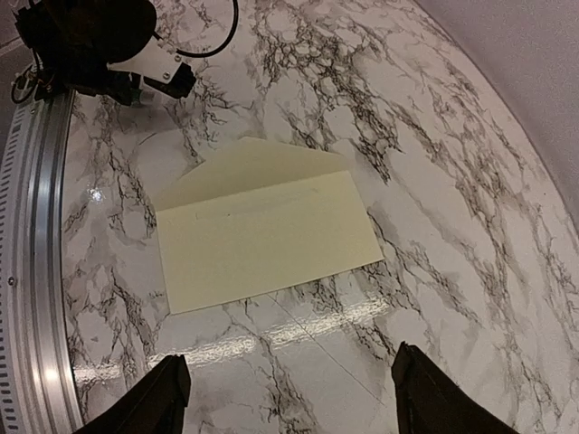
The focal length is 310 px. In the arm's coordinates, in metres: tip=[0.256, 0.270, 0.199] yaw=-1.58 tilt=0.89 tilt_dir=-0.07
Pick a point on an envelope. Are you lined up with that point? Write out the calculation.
Envelope: pixel (268, 217)
Spot straight below the gripper: (268, 359)
Error right in the picture ≈ 0.000 m
Error up in the picture ≈ 0.141 m
Picture right, in the arm's axes = (cos(yaw), sin(yaw)) = (cos(-1.58), sin(-1.58)) = (-0.009, -1.000)
Picture up, in the arm's axes = (-sin(yaw), cos(yaw)) = (1.000, -0.009)
Move = error right × picture right + error up × picture up = 0.000 × (-0.009, -1.000) + 0.141 × (1.000, -0.009) = (0.141, -0.001) m
Target = tip + move = (0.256, 0.270) + (0.141, -0.001) = (0.397, 0.269) m
Distance to move = √(0.141² + (-0.001)²) = 0.141 m
Lined up (within 0.02 m)? 0.141 ≥ 0.02, so no
